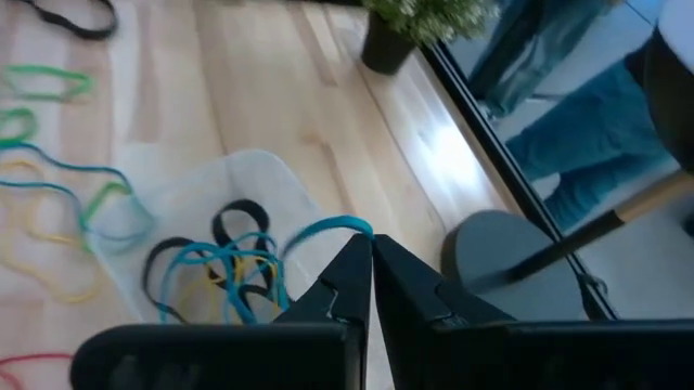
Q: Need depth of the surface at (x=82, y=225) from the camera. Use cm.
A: Around 28.7 centimetres.
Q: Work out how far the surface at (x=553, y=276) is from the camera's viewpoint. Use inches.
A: Around 14.6 inches.
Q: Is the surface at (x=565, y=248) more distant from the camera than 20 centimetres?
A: Yes.
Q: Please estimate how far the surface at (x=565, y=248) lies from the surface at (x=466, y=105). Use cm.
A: Around 28.0 centimetres.
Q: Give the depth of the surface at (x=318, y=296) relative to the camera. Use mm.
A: Around 67 millimetres.
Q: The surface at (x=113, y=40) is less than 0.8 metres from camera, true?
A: Yes.
